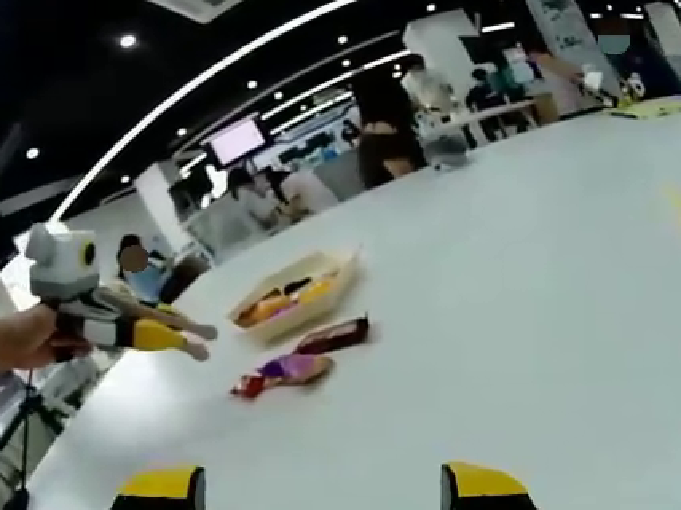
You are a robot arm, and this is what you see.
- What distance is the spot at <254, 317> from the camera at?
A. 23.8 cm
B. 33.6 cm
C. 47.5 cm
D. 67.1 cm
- C
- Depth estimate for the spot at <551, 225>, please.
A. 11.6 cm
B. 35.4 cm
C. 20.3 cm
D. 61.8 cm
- B
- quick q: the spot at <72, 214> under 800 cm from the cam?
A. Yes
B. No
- A
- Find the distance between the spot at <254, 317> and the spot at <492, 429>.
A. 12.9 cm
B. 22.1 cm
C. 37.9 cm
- C
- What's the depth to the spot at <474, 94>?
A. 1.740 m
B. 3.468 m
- B
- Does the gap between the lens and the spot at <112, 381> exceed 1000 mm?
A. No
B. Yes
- A
